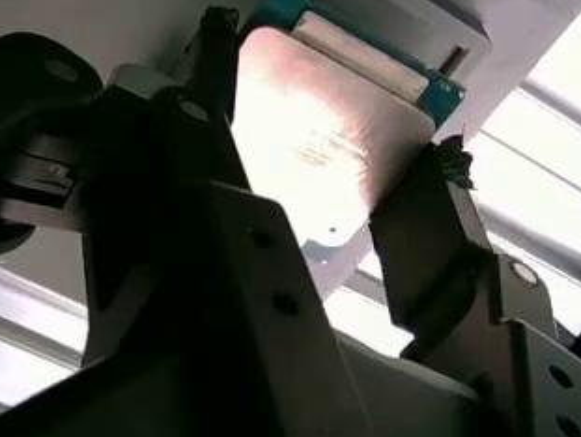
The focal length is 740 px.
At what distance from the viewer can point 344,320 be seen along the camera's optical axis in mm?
239

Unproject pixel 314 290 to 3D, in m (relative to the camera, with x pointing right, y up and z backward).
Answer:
(0.003, -0.008, -0.084)

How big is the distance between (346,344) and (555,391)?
0.027m

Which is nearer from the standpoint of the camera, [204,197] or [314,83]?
[204,197]

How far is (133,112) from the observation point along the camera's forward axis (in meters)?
0.111

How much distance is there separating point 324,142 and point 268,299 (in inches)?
2.89

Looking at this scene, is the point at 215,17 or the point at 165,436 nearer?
the point at 165,436

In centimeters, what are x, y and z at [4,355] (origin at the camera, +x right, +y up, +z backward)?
(-9.7, -4.6, -25.1)

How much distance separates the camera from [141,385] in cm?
7.3

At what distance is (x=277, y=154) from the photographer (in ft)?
0.487

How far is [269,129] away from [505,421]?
7.6cm

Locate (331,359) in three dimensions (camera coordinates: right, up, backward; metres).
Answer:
(0.004, -0.014, -0.076)

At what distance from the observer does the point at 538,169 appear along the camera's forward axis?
8.10 inches

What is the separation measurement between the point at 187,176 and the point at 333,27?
0.055 meters

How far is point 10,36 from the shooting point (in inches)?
4.09

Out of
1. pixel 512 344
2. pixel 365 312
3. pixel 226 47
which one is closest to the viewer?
pixel 512 344

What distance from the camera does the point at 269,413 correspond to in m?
0.066

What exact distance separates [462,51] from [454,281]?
0.062 m

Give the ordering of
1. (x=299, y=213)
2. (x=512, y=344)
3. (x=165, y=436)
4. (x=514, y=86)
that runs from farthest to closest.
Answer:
(x=514, y=86) > (x=299, y=213) > (x=512, y=344) > (x=165, y=436)

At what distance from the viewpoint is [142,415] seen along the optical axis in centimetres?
7.0

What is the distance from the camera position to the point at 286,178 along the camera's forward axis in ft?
0.499

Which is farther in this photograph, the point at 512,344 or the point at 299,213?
the point at 299,213

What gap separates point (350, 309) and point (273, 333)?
0.536 feet
